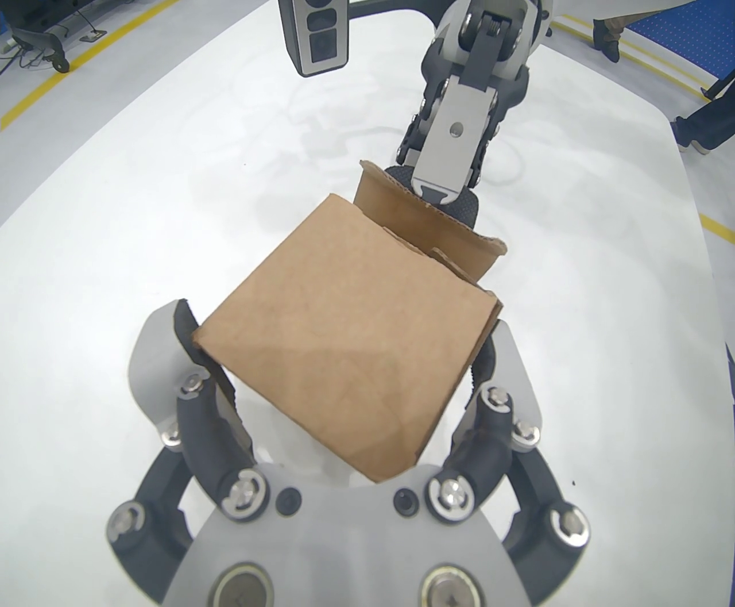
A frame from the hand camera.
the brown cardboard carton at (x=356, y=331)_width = 8.1 centimetres
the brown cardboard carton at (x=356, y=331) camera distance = 9.3 centimetres
